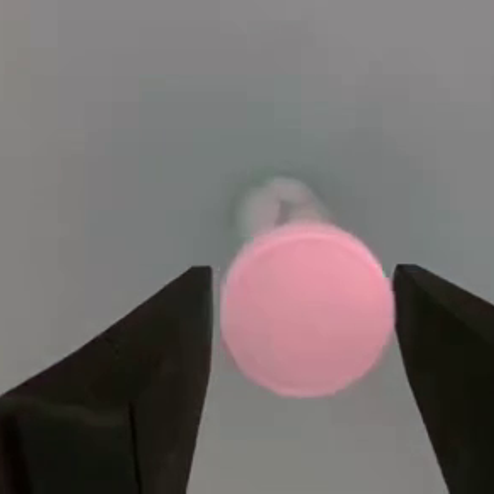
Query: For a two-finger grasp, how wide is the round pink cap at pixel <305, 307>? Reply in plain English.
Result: Side to side, the width of the round pink cap at pixel <305, 307> is about 1.0 in.
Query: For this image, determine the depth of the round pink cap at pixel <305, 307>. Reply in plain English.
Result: Looking through the camera, the round pink cap at pixel <305, 307> is about 3.0 in away.
